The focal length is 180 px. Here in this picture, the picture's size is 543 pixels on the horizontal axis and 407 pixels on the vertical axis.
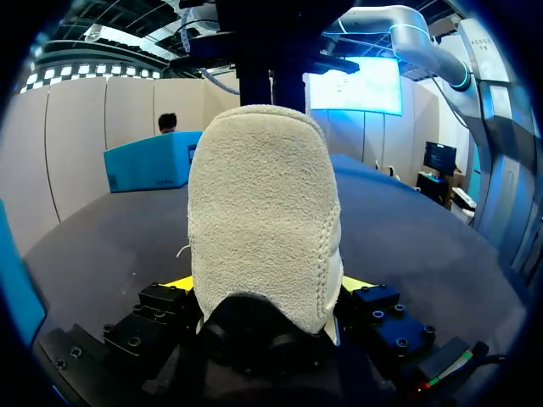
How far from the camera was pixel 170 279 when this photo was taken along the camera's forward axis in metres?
0.14

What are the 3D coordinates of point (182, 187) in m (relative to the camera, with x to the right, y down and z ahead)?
(-0.219, -0.050, 0.414)

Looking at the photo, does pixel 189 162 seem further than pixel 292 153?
Yes

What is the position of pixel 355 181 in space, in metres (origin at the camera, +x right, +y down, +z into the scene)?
(0.225, -0.068, 0.433)

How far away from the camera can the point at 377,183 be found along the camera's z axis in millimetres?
427

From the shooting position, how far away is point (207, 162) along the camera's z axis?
0.07 m

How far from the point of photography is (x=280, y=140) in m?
0.06

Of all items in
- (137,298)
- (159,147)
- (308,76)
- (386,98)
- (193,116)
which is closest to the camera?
(137,298)

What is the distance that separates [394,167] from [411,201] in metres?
2.11

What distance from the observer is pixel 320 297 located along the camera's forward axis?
0.208 feet

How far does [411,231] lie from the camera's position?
0.20 m

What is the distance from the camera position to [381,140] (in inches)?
70.27

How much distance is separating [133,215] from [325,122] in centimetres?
221.3

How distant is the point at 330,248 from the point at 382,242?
6.58 inches

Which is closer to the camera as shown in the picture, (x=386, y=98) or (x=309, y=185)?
(x=309, y=185)

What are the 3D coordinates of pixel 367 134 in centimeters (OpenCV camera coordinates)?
(120.7, -90.3, 184.4)

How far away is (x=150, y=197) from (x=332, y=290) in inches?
16.91

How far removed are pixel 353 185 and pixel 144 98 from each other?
2624 millimetres

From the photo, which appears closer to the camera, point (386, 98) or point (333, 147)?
point (386, 98)

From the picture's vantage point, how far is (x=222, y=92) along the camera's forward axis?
215.9 cm

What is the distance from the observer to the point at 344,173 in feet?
1.72

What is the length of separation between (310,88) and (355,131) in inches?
29.18

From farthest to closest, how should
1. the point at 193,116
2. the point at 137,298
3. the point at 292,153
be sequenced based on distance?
the point at 193,116 → the point at 137,298 → the point at 292,153
